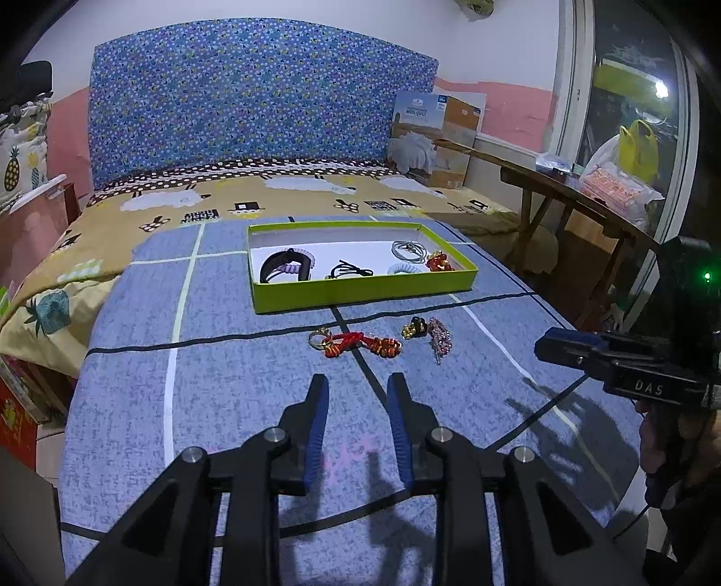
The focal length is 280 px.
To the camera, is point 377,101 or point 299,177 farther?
point 377,101

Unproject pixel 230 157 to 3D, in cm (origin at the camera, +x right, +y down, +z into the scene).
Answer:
(-62.5, -75.4, 111.9)

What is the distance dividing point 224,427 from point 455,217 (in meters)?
0.911

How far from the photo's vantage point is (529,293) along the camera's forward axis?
1.247 feet

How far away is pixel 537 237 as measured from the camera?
37.62 inches

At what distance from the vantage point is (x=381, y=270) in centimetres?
35.4

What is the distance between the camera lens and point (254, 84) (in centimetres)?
92.8

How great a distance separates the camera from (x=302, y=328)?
0.246 m

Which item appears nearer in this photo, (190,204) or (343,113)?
(190,204)

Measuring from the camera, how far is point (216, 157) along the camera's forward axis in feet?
3.556

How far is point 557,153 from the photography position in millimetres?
974

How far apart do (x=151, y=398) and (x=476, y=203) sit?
1329 millimetres

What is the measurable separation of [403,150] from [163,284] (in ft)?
4.784

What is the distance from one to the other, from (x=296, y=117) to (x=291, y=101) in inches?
3.82

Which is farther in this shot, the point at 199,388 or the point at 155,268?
the point at 155,268

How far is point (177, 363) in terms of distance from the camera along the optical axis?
18.7 centimetres

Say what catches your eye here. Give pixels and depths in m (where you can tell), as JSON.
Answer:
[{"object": "black band", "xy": [282, 266]}, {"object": "green tray", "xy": [361, 295], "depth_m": 0.286}]

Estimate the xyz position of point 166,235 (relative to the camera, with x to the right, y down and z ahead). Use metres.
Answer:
(-0.307, -0.120, 0.361)
